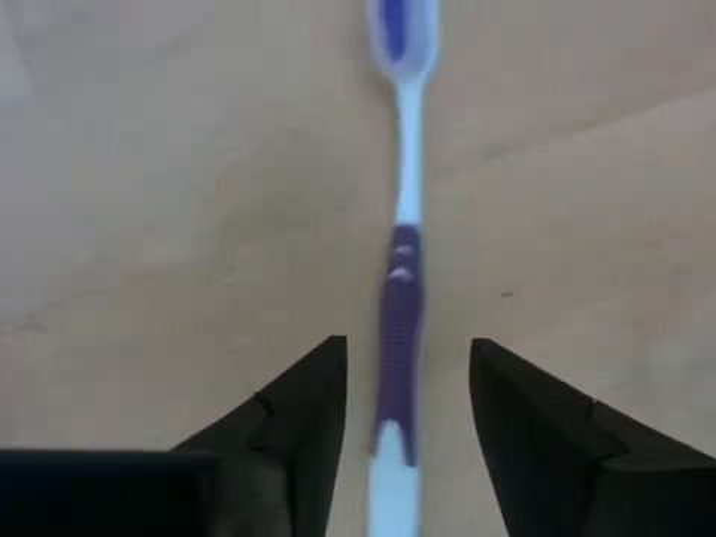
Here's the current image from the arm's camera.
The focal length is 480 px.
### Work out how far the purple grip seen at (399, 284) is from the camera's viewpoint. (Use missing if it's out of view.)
12.8 centimetres.

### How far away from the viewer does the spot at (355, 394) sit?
13.2 centimetres.

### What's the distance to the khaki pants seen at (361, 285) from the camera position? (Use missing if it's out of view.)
missing

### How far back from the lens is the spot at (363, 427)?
13.4 centimetres.

